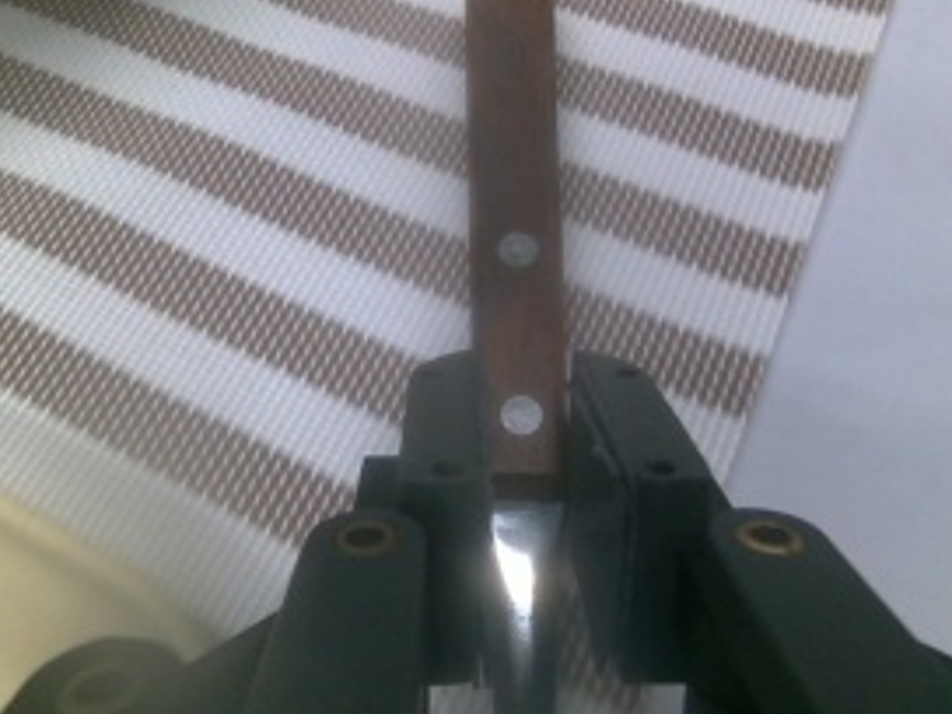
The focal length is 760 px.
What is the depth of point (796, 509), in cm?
10.8
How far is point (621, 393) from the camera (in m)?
0.08
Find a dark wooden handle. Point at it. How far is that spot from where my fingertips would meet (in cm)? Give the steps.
Where the fingertips would meet: pixel (517, 414), depth ≈ 11.2 cm
Dark wooden handle: pixel (512, 33), depth ≈ 11.7 cm
Forward = object depth - fingertip depth = 11.7 - 11.2 = 0.5 cm
Right of the fingertips ≈ 0.0 cm
Down from the fingertips ≈ -5.8 cm
Total distance = √(forward² + right² + down²) = √(0.5² + 0.0² + (-5.8)²) = 5.8 cm
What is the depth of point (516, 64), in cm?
11.3
